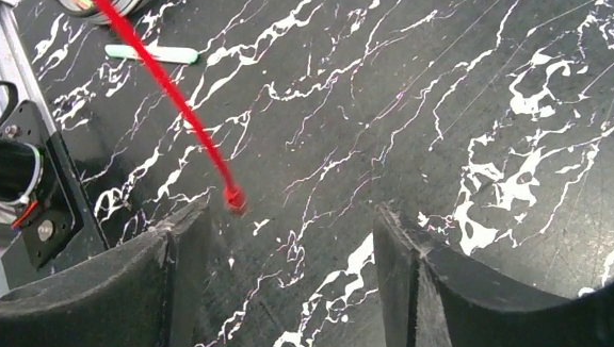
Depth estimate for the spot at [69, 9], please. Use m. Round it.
Estimated at 0.48m.

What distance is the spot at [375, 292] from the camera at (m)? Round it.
The camera is 0.29m from the spot at [375, 292].

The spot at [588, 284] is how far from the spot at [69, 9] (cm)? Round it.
approx 52cm

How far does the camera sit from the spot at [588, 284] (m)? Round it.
I'd say 0.24m.

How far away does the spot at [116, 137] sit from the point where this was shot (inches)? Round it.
Looks like 17in.

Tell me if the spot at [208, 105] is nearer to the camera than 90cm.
Yes.

